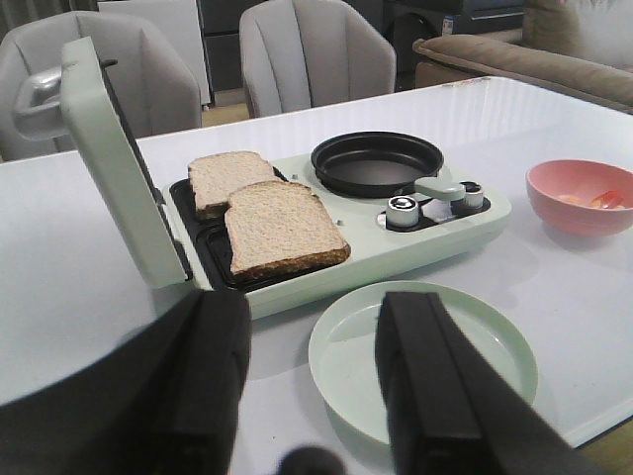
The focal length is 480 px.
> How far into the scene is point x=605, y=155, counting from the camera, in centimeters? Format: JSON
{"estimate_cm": 77}
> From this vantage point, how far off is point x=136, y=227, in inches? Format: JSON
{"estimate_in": 14}
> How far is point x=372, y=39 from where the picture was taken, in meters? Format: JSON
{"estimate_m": 1.40}
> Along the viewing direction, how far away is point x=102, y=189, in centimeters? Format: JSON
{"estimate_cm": 33}
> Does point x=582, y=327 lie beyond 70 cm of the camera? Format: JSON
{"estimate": false}
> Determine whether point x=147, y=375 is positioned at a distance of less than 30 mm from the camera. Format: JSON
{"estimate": false}
